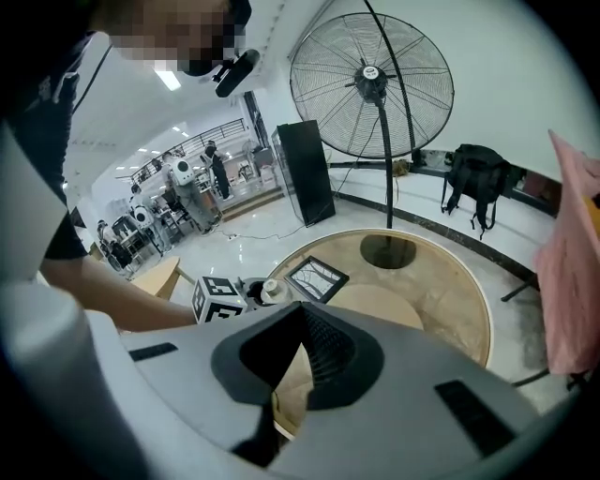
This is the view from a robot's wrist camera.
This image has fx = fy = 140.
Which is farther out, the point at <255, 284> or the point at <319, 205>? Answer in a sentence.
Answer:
I think the point at <319, 205>.
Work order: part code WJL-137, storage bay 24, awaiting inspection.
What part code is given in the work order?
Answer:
The part code given in the work order is WJL-137.
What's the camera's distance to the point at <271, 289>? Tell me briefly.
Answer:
29.3 cm or so.
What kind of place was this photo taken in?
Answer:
It was taken indoors, in a large room with white walls and a shiny, pale floor.
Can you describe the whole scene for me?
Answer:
A gripper with a dark opening is in the foreground, with a person leaning in on the left and a round table with a few items in front of it. Behind the table are a large black fan, a tall dark box-like object, a black backpack by the wall and some pink fabric on the right. Farther back on the left, several people and some white equipment can be seen.
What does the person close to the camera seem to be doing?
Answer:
The person seems to be reaching toward a cube with black-and-white marker patterns near the table, perhaps to set up or handle it.
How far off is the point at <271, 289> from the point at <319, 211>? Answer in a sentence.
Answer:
It's about 140.0 cm.
